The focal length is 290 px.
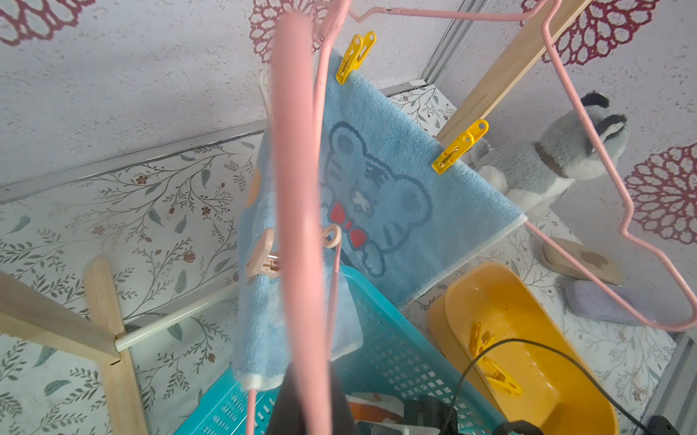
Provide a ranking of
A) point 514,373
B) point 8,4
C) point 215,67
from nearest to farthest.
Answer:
1. point 8,4
2. point 215,67
3. point 514,373

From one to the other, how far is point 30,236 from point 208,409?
329mm

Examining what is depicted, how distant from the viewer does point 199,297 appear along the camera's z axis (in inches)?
14.68

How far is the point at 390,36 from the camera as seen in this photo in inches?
24.41

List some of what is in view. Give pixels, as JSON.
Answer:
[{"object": "pink wire hanger", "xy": [295, 168]}]

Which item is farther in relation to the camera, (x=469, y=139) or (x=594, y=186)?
(x=594, y=186)

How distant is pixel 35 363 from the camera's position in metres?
0.29

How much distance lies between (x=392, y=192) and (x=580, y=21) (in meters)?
0.56

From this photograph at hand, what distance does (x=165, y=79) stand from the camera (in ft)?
1.30

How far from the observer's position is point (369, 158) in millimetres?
340

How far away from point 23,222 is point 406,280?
1.663 ft

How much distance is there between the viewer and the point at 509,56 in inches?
11.34

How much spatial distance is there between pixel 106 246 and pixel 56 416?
183mm

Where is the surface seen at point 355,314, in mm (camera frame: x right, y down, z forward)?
(5, 96, 314)

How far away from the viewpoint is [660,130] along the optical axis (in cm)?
57.0

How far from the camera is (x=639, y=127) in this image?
58.8 cm

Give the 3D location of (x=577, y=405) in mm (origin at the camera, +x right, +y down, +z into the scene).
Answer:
(321, 250, 460)

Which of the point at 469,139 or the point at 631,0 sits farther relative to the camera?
the point at 631,0
